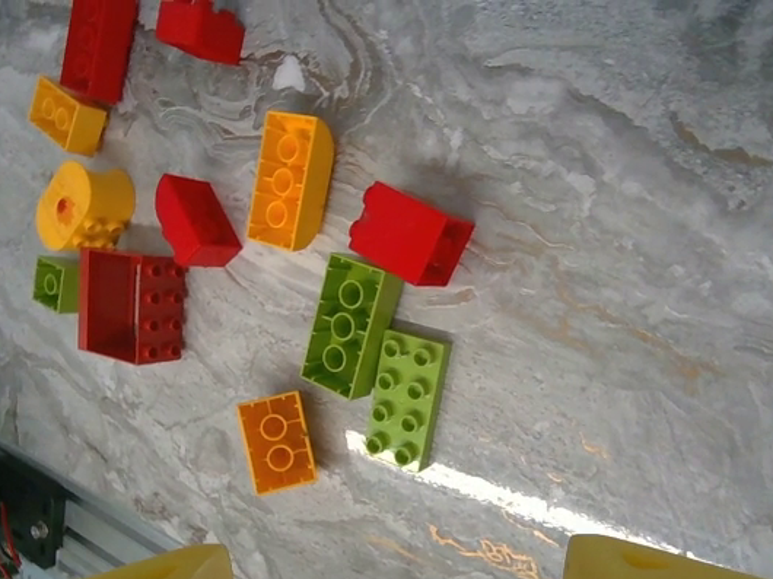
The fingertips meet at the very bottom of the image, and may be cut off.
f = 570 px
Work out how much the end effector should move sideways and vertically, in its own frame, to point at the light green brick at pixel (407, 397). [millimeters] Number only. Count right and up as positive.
[7, -60]
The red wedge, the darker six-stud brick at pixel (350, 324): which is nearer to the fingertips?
darker six-stud brick
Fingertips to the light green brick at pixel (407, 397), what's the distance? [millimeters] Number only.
171
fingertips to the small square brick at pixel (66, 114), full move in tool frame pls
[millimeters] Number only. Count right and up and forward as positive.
[-205, 55, 317]
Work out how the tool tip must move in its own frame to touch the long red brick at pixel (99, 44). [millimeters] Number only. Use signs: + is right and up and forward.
[-173, 94, 312]
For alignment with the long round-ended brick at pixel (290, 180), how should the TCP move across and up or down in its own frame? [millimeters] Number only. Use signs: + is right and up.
[-49, 29]
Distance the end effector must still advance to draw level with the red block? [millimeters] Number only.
163
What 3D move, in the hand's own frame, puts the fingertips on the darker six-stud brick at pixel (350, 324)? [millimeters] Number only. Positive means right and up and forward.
[-20, -35, 187]
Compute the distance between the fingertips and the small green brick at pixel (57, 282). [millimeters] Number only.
372
